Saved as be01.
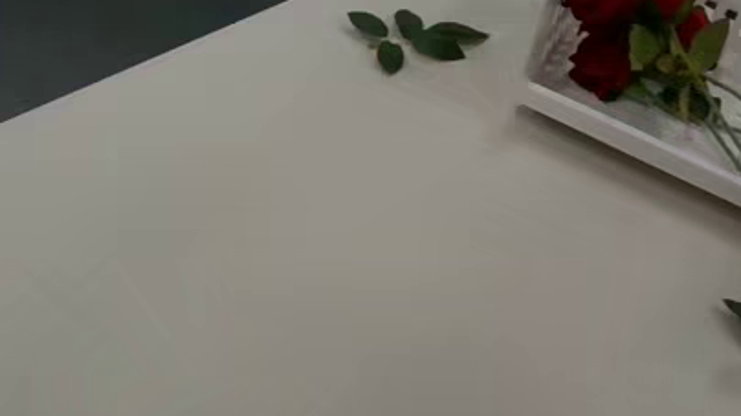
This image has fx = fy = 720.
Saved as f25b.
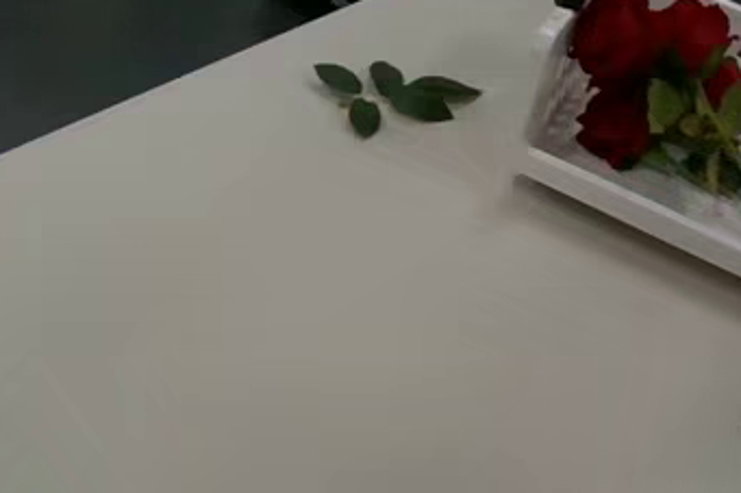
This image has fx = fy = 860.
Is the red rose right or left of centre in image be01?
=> right
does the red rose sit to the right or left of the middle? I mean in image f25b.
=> right
